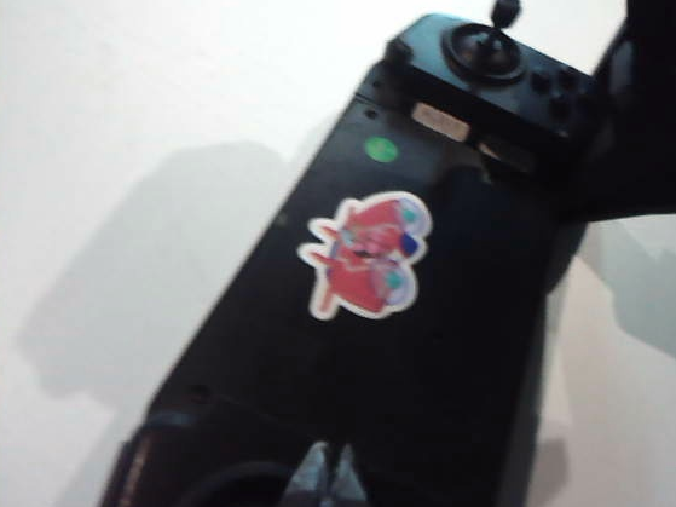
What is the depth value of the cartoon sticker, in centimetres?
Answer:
15.6
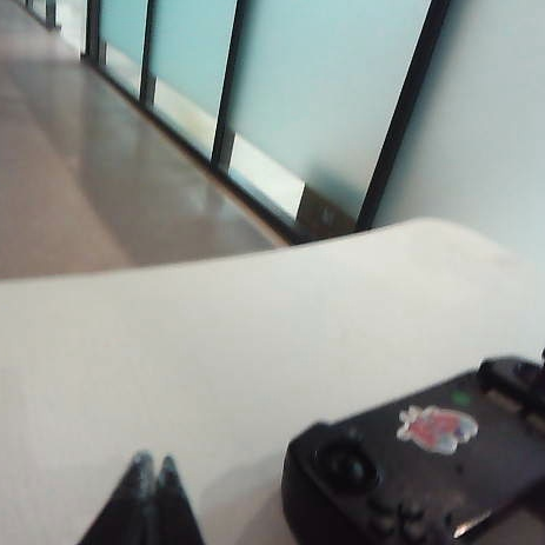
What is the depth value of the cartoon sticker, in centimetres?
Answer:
30.0
